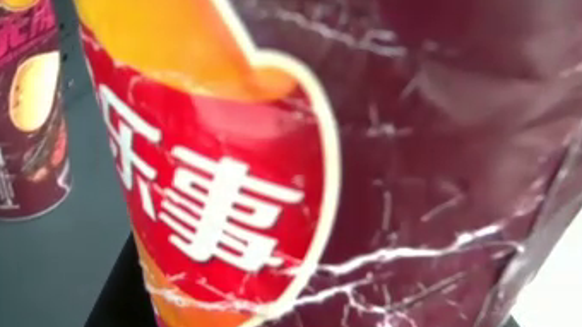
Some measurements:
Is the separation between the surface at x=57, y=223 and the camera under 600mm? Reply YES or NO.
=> YES
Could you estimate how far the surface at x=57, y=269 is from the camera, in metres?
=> 0.316m
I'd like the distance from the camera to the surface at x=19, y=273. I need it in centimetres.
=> 30.8cm
